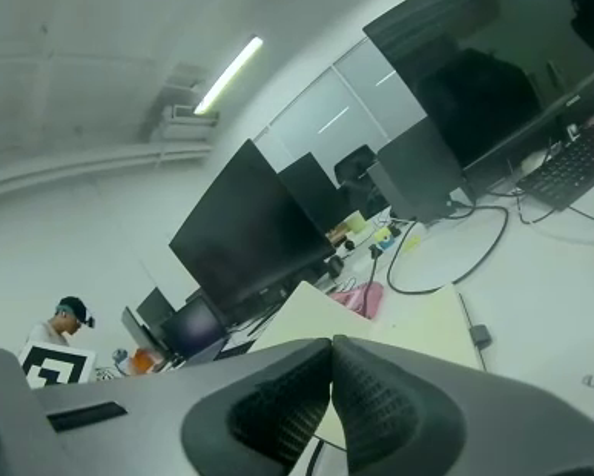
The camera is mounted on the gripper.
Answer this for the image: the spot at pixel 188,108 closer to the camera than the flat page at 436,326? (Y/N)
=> N.
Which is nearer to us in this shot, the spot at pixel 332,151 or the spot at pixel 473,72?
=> The spot at pixel 473,72.
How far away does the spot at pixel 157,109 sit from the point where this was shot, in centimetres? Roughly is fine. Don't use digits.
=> Three hundred fifteen centimetres.
